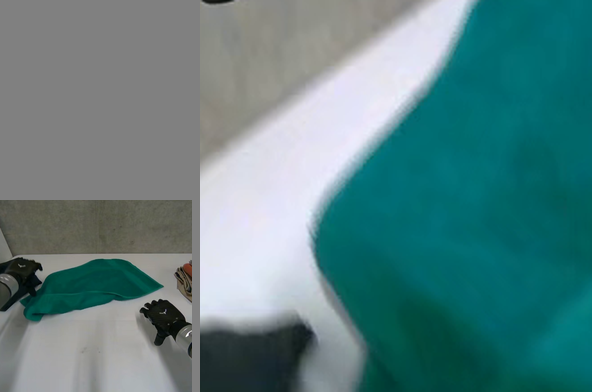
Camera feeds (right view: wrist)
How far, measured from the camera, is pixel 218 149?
58.5cm

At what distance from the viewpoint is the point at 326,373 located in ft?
0.933

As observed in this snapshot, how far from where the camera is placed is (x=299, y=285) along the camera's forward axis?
0.349m

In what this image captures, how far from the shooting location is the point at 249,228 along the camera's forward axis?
43.4cm

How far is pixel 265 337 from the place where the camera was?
11.43 inches

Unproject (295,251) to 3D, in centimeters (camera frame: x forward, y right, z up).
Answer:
(37.7, -5.5, -3.0)

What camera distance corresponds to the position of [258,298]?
1.178 ft

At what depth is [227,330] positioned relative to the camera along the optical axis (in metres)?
0.304

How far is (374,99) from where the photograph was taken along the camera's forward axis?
50.2 centimetres

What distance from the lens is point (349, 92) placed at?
541 mm
